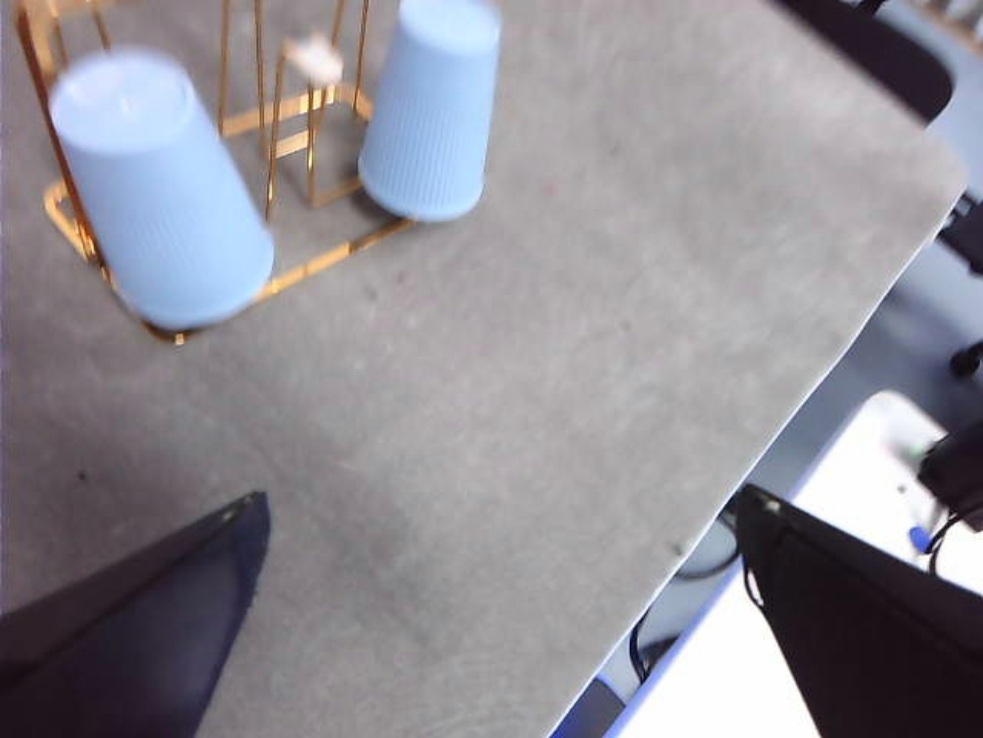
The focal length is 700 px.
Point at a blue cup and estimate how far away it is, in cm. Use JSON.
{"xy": [421, 162], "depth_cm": 41.6}
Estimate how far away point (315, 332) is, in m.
0.44
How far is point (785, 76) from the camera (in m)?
0.76
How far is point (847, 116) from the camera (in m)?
0.75
